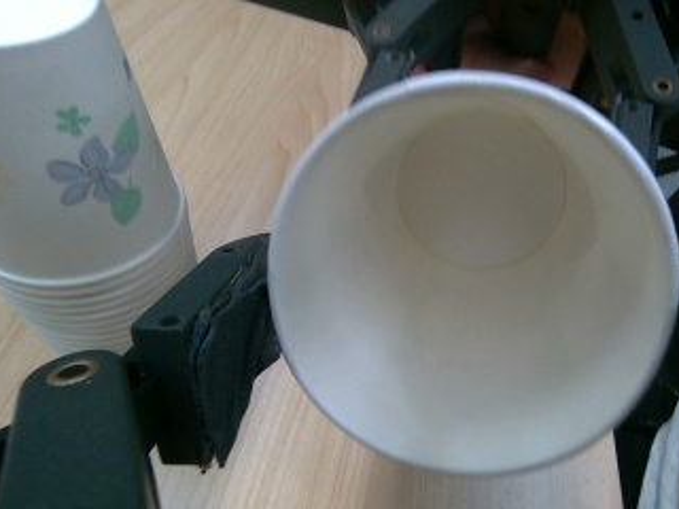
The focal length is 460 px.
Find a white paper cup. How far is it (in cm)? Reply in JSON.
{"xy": [474, 257], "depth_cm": 14.5}
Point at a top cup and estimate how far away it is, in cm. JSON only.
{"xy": [71, 194], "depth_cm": 13.5}
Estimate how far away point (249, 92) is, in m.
0.388
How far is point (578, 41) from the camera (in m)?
0.165
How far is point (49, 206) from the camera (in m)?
0.134
